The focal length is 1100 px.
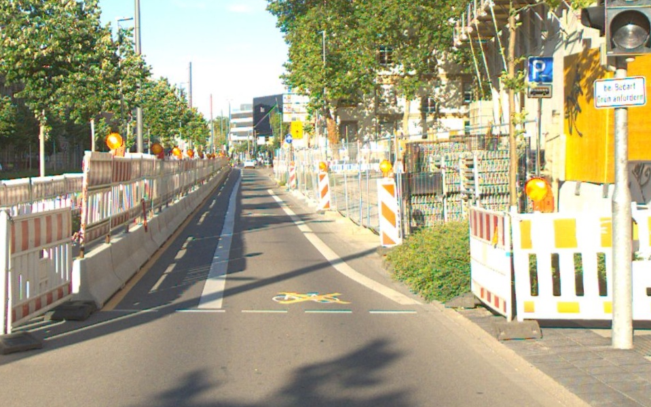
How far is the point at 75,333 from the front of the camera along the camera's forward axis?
32.6 ft

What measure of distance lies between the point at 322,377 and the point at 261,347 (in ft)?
4.06

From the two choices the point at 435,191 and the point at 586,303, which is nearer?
the point at 586,303

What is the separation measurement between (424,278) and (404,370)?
4.96 m

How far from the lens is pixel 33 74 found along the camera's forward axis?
25064 millimetres

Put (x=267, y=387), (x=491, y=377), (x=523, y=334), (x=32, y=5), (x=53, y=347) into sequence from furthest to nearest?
1. (x=32, y=5)
2. (x=523, y=334)
3. (x=53, y=347)
4. (x=491, y=377)
5. (x=267, y=387)

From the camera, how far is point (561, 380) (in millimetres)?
8067

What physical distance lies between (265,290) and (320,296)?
2.79 ft

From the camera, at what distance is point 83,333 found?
32.7ft

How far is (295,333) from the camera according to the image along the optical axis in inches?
399

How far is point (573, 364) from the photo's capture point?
338 inches

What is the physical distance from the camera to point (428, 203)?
22192 millimetres

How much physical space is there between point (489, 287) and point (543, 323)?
3.24ft

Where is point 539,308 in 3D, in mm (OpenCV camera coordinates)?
(1950, 914, 10149)

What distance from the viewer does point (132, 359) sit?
28.4ft

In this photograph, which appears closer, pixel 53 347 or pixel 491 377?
pixel 491 377

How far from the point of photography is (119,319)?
431 inches

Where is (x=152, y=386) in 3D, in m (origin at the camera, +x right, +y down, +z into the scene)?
(-1.20, 1.21, 7.63)

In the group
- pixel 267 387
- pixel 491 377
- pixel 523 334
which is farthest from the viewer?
pixel 523 334

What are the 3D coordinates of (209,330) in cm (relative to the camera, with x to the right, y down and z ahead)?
(-107, 112, 1011)

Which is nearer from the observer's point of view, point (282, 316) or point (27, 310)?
point (27, 310)

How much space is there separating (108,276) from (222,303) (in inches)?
55.9

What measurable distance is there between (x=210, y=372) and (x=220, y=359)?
485 millimetres
